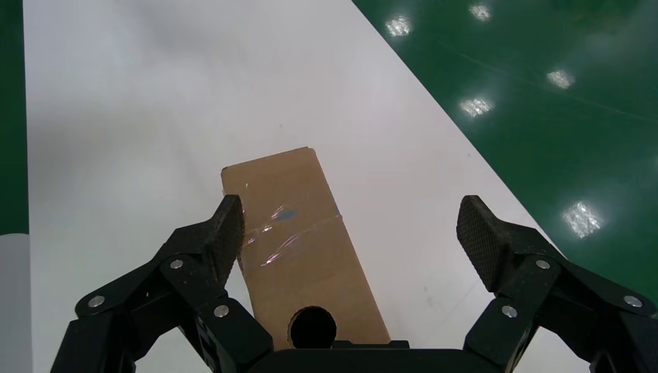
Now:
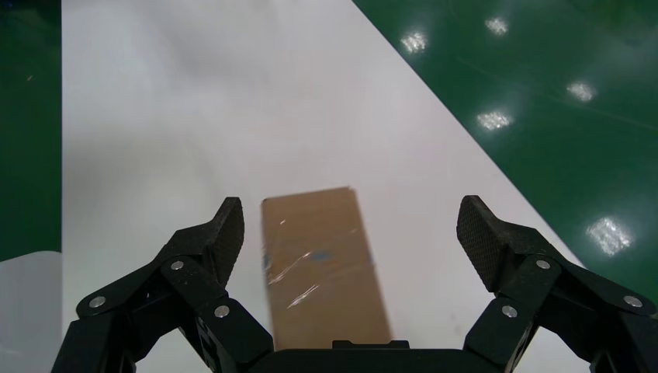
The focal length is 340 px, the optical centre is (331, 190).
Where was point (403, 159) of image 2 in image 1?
[384, 142]
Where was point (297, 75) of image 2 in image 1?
[277, 55]
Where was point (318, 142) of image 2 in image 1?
[298, 124]
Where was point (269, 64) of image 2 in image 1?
[248, 43]
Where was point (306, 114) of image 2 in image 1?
[286, 95]
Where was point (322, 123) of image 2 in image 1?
[302, 104]
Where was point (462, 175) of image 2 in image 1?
[441, 158]
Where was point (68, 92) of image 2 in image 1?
[32, 67]
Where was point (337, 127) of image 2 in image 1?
[317, 108]
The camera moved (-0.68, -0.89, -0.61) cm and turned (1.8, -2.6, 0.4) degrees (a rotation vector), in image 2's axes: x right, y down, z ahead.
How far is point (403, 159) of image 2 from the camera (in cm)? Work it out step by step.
Match in image 1: (384, 142)
Lens distortion: small
Corrected for the turn = (384, 142) rotated by (-1.8, 2.6, -0.4) degrees = (399, 152)
Shift in y = 152 - 159 = -7 px, too small to triangulate
Depth by eye: about 46.1 cm
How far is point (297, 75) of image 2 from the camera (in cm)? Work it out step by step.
Match in image 1: (277, 55)
Lens distortion: small
Corrected for the turn = (277, 55) rotated by (-1.8, 2.6, -0.4) degrees = (292, 68)
Shift in y = 68 - 75 = -7 px, too small to triangulate
Depth by eye: about 55.5 cm
